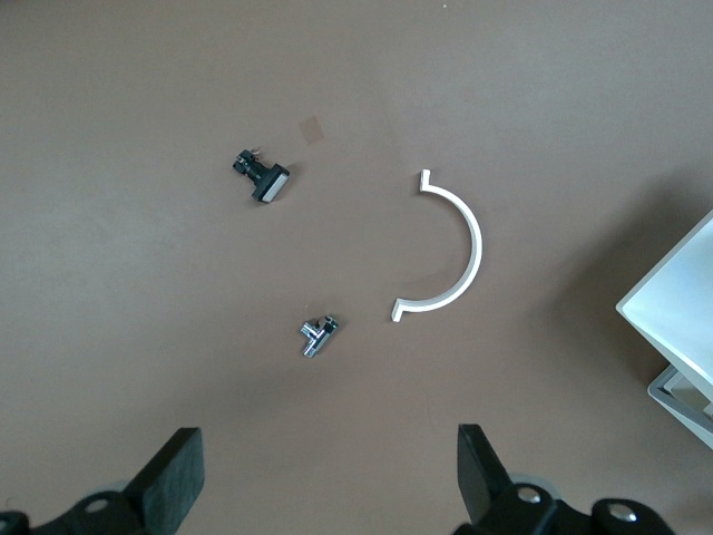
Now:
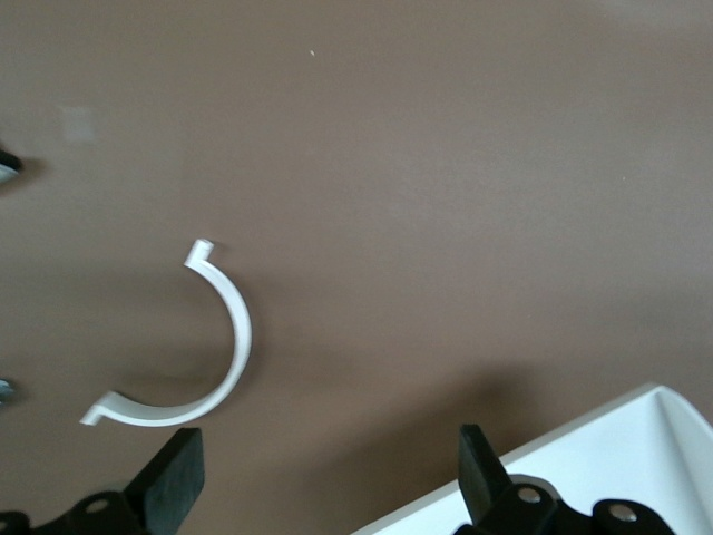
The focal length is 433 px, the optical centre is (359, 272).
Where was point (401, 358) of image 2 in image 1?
[587, 199]
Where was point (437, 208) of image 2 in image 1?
[575, 79]
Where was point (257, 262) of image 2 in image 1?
[462, 172]
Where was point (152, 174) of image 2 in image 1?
[370, 141]
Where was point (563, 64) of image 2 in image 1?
out of view
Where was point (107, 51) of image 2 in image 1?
[312, 71]
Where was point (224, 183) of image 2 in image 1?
[419, 126]
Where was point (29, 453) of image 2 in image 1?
[361, 357]
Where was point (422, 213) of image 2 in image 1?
[566, 87]
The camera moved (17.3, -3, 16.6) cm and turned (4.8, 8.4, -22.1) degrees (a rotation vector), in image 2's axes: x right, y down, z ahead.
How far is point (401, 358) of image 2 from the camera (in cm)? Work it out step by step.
In image 1: (587, 199)
Lens distortion: small
With the camera's turn undone = (587, 199) rotated by (-4.8, -8.4, 22.1) degrees = (515, 312)
Shift in x = 515 - 401 = 114 px
Pixels from centre = 515 - 359 = 156 px
Depth = (focal length * move right - pixels from centre * move ahead) / shift = (433 * 17.3 - 156 * 16.6) / 114 = (7490.9 - 2589.6) / 114 = 4901.3 / 114 = 43.0 cm
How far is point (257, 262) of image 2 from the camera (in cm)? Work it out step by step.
In image 1: (462, 172)
Lens distortion: small
With the camera's turn undone = (462, 172) rotated by (-4.8, -8.4, 22.1) degrees = (419, 243)
Shift in x = 419 - 257 = 162 px
Pixels from centre = 419 - 359 = 60 px
Depth = (focal length * move right - pixels from centre * move ahead) / shift = (433 * 17.3 - 60 * 16.6) / 162 = (7490.9 - 996) / 162 = 6494.9 / 162 = 40.1 cm
